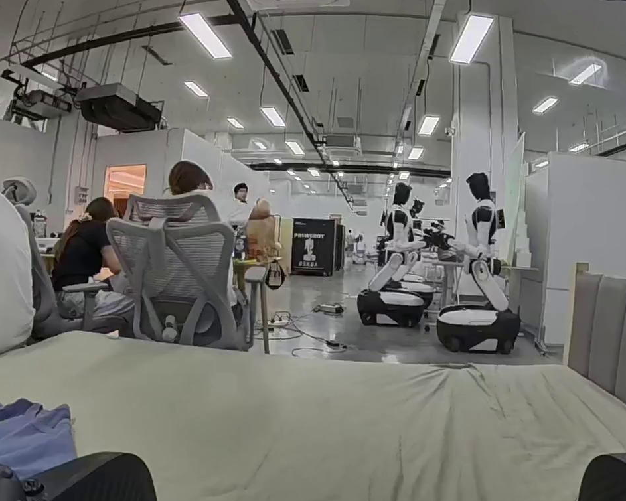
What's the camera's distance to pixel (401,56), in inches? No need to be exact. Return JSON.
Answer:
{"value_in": 256}
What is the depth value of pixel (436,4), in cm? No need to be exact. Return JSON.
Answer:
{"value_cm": 412}
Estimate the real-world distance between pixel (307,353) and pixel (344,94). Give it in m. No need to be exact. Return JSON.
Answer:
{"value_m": 6.61}
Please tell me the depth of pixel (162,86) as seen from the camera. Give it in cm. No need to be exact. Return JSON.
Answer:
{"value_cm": 739}
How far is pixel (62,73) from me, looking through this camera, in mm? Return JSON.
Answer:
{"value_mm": 6008}
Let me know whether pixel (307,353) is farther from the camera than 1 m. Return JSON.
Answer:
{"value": true}
